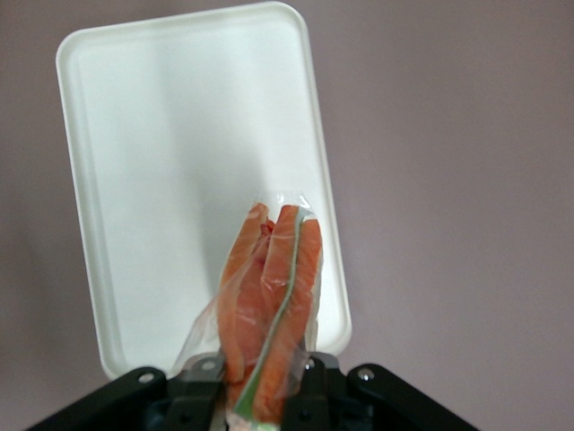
The tray at (x=171, y=135) and the surface at (x=44, y=61) are 161mm apart.
The surface at (x=231, y=189) and the surface at (x=30, y=136) are 226mm apart.
The surface at (x=435, y=332) and the surface at (x=13, y=344) are 460mm apart.
